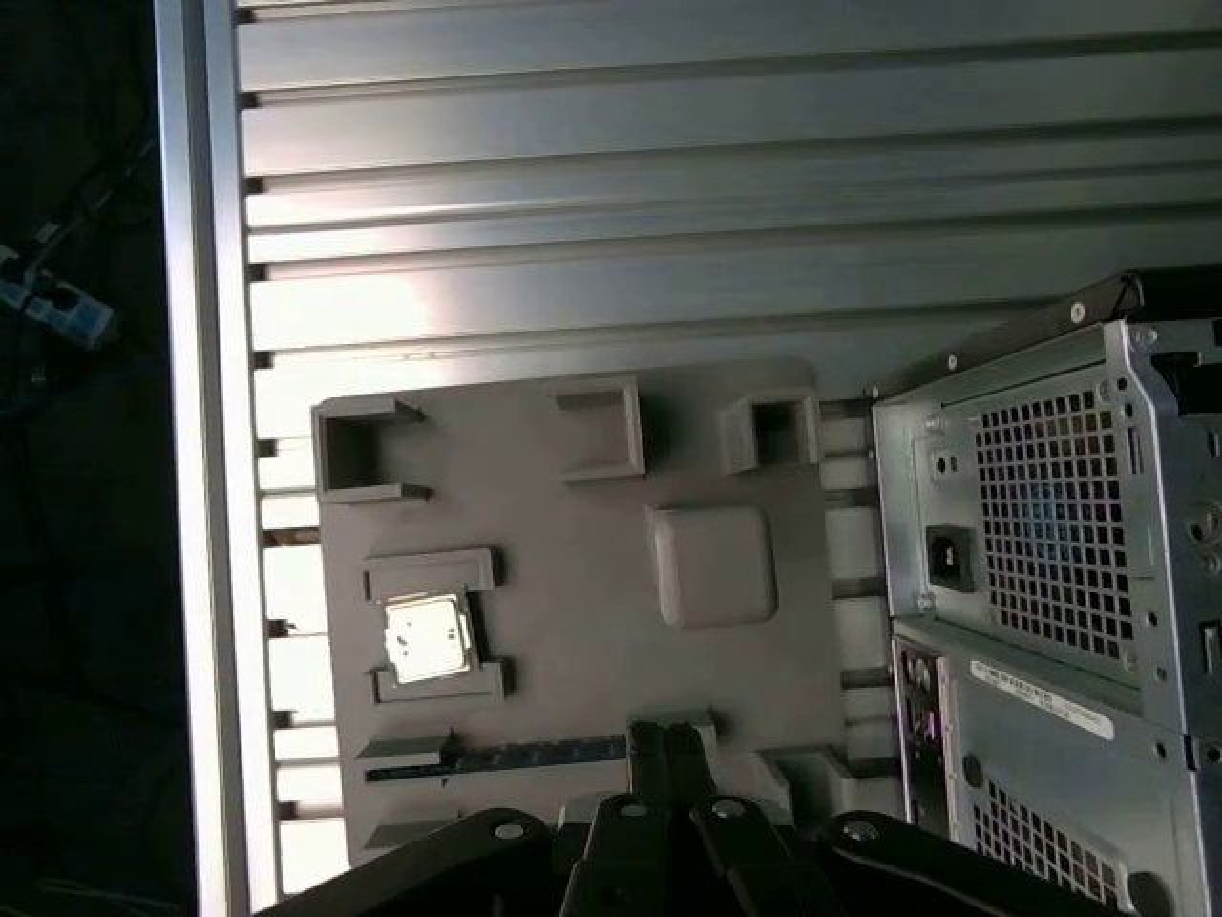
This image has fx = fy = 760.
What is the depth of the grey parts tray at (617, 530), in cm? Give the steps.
Actual size ~ 21.7 cm
Opposite edges: (331, 630), (829, 587)
Size in pixels = sqrt((829 - 331)**2 + (630 - 587)**2) = 500 px
Distance = focal length * actual size / size in pixels = 760 * 21.7 / 500 = 33.0 cm
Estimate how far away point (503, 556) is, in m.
0.326
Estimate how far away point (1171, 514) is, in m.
0.161
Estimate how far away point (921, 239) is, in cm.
34.1
